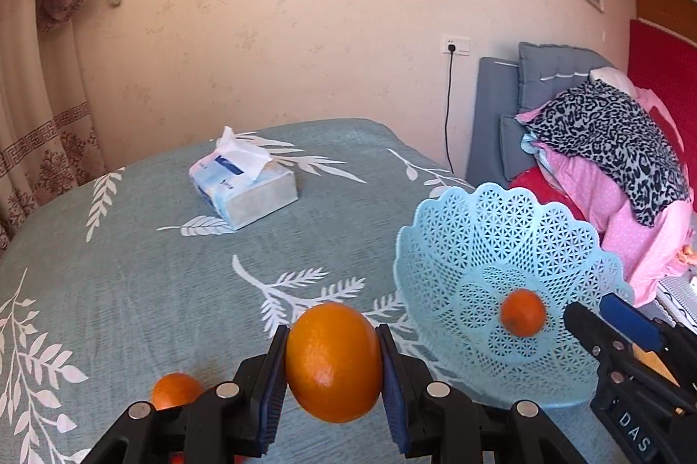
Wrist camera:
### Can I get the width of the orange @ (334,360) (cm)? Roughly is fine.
About 3 cm across.

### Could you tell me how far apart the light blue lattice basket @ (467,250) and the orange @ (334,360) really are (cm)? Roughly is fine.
Somewhere around 22 cm.

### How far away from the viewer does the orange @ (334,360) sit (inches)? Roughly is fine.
Depth: 4 in.

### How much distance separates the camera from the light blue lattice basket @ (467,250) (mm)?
Around 269 mm.

